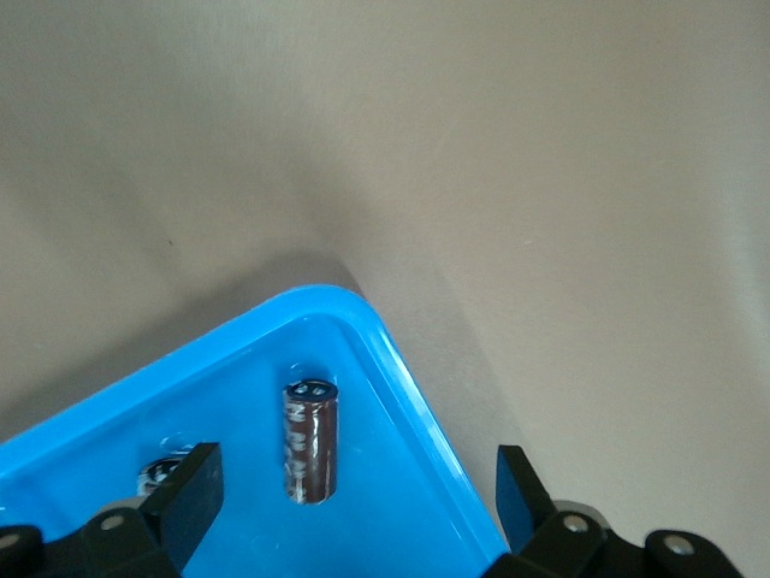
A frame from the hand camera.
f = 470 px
Input: how far to the dark brown electrolytic capacitor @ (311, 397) from the fingertips
I need it in centimetres. Leave out the unit.
Output: 8.8
